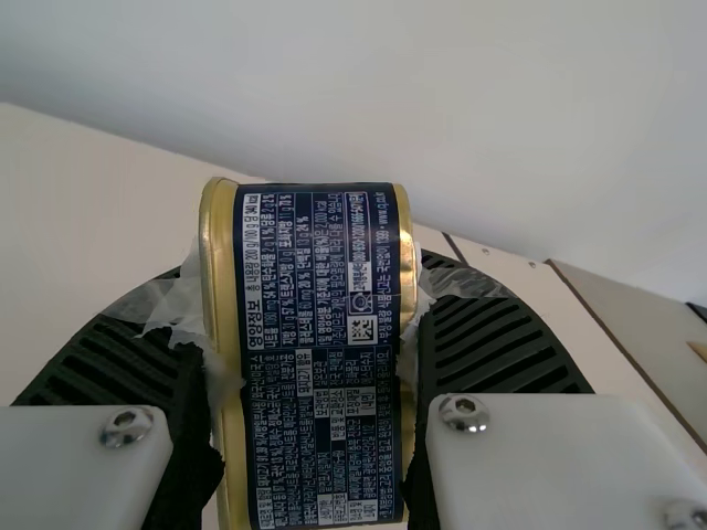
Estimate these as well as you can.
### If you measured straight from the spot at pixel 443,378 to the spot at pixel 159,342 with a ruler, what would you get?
6.1 centimeters

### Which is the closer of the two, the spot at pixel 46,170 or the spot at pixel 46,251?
the spot at pixel 46,251

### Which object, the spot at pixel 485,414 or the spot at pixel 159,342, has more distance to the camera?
the spot at pixel 159,342

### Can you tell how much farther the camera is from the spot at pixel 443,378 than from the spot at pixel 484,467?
2.2 centimeters

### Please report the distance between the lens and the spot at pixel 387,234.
10.0 centimeters

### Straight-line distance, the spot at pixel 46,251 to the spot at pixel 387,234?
28.7 centimeters

